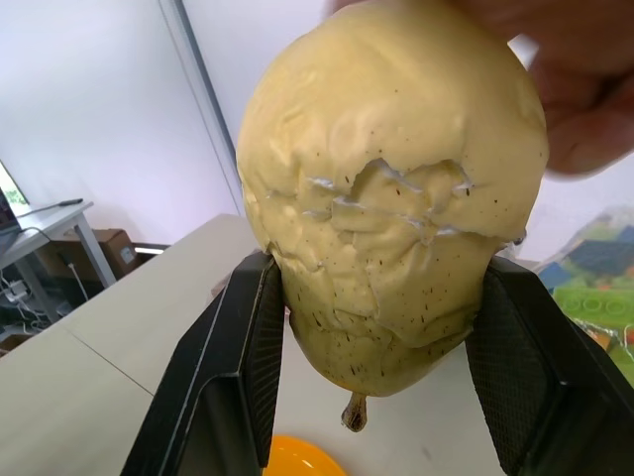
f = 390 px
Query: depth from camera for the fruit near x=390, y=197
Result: 6.5 centimetres.
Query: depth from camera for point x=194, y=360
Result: 6.2 centimetres.
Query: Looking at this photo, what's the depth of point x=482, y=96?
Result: 6.3 centimetres.
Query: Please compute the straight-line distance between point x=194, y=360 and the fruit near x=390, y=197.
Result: 4.1 centimetres.
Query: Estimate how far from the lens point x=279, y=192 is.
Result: 7.4 centimetres.
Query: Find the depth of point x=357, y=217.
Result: 6.7 centimetres.
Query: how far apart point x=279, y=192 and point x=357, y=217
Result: 1.6 centimetres.
